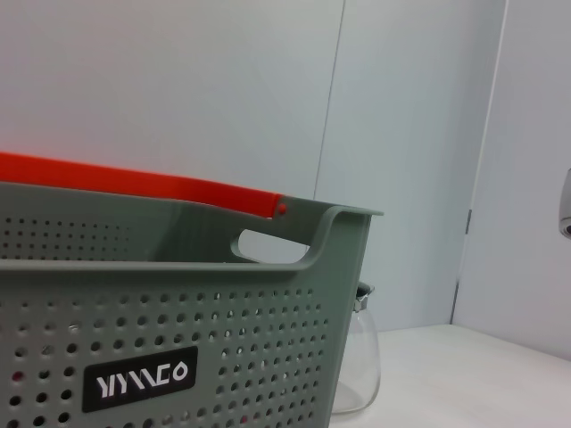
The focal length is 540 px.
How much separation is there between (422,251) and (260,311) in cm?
62.3

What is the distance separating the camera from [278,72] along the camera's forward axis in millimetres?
626

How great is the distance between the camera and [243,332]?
0.300 meters

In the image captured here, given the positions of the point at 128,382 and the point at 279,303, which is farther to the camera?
the point at 279,303

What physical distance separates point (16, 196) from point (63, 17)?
157mm

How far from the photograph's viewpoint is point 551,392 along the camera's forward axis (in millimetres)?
670

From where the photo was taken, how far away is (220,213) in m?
0.522

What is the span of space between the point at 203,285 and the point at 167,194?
0.274m

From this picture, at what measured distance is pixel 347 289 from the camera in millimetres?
358

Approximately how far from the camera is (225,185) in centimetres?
52.4

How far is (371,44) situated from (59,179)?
446mm

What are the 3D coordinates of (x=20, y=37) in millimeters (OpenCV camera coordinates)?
(-211, -146, 444)

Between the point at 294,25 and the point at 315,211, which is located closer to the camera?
the point at 315,211

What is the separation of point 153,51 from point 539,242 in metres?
0.676

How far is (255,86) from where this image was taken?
0.608m

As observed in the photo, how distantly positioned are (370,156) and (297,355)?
471 millimetres

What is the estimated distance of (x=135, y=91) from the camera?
516 millimetres

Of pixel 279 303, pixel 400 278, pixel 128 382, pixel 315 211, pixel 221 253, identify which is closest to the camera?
pixel 128 382

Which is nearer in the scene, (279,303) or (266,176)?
(279,303)

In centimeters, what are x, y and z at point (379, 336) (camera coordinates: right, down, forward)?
(14.9, 17.8, 81.5)

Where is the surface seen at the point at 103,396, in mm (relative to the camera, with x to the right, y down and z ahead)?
(-79, 80, 246)

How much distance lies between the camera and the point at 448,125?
87.1 cm

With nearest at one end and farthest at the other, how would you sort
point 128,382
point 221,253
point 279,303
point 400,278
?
point 128,382 < point 279,303 < point 221,253 < point 400,278
